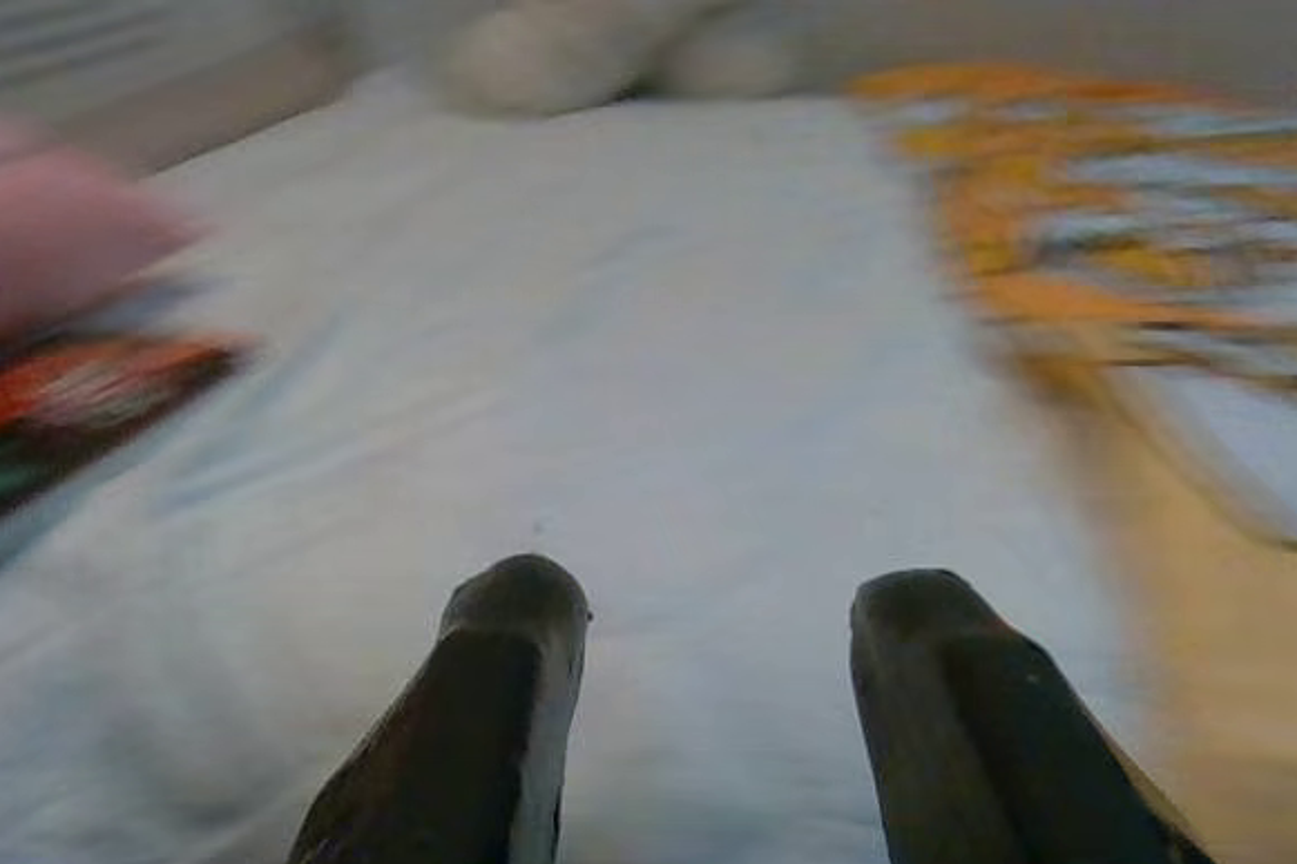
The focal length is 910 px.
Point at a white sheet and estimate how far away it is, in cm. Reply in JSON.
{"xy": [597, 380], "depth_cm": 52.8}
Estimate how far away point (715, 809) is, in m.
0.35
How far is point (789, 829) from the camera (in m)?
0.34
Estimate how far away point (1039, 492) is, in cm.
42.9
